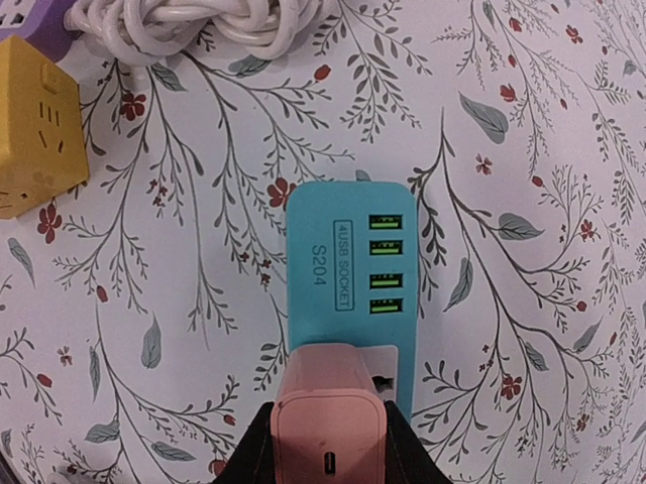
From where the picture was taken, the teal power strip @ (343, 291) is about 12.1cm away.
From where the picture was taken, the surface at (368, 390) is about 7.5cm away.
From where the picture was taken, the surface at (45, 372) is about 13.6cm away.
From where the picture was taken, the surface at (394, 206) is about 12.5cm away.
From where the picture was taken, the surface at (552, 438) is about 17.0cm away.
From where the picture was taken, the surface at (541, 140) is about 16.7cm away.
